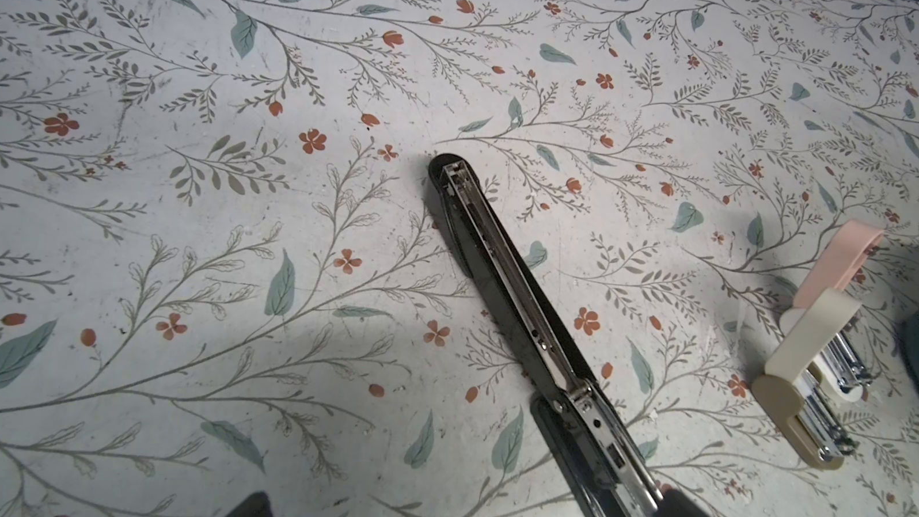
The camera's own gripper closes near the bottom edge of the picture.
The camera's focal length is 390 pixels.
- Is the gap between the fingertips and the floral table cover near x=200, y=318 smaller than 98 millimetres? Return JSON.
- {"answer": false}
